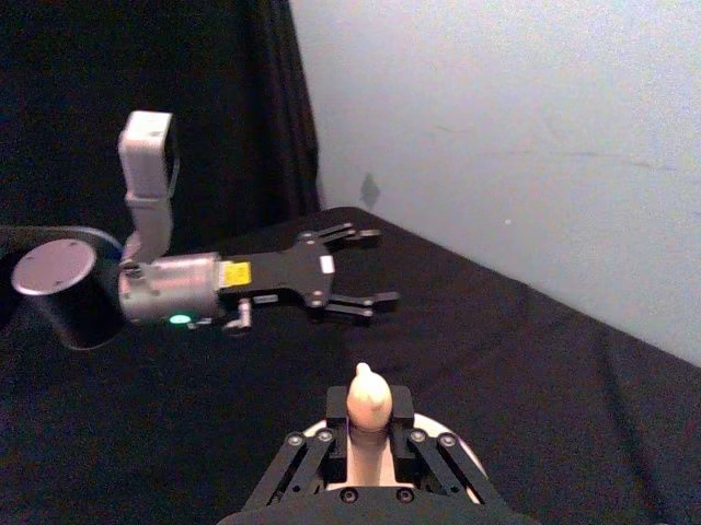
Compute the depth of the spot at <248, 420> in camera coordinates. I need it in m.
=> ~0.395 meters.
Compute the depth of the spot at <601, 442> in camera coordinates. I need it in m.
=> ~0.333 meters.
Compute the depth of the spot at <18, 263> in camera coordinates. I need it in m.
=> ~0.336 meters.
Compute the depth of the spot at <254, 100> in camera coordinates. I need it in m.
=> ~0.918 meters.
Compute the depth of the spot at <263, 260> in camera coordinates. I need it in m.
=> ~0.374 meters.
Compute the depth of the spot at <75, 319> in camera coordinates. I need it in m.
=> ~0.332 meters.
